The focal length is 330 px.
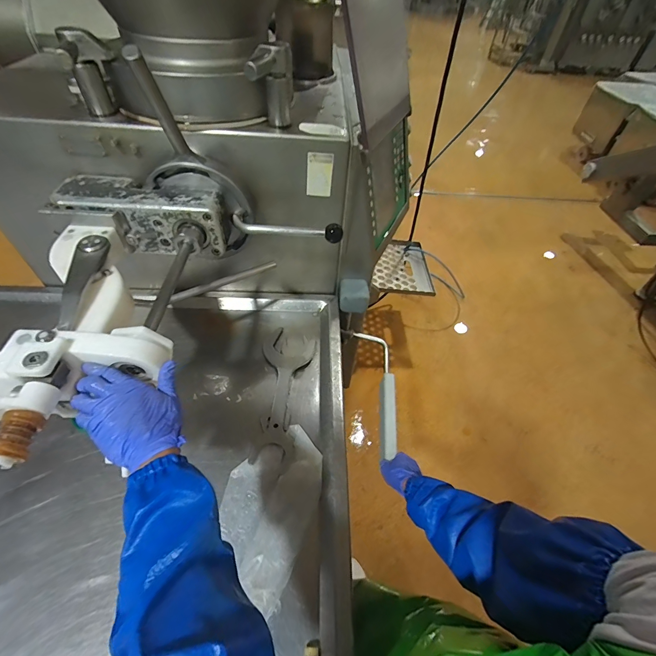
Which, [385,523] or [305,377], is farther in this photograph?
[385,523]

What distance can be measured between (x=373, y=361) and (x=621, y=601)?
1.690 metres

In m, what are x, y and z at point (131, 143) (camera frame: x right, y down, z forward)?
(-0.377, -0.354, 0.640)

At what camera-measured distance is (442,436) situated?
1624mm

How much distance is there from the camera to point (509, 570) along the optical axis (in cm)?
34.1

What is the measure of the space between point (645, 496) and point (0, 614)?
2272mm

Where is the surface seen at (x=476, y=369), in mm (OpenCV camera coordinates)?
(827, 232, 1858)

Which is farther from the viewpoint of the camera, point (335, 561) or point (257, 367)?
point (257, 367)

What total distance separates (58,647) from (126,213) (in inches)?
26.83

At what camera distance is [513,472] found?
1540 mm

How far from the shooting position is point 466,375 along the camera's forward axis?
1.827 metres

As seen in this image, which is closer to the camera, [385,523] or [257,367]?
[257,367]

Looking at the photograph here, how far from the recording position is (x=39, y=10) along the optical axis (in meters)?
0.842

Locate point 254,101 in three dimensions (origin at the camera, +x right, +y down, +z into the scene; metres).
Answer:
(-0.140, -0.430, 0.634)

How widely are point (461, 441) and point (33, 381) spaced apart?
5.403ft

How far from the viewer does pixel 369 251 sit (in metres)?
0.890

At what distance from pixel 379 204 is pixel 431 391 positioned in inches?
46.14

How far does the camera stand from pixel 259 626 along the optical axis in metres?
0.282

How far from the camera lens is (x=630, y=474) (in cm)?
160.2

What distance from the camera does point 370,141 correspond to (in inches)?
28.77

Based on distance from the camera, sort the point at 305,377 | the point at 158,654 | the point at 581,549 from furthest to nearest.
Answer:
the point at 305,377, the point at 581,549, the point at 158,654

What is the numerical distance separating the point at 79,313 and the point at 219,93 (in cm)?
46.5

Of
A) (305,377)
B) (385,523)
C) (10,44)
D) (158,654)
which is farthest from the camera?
(385,523)
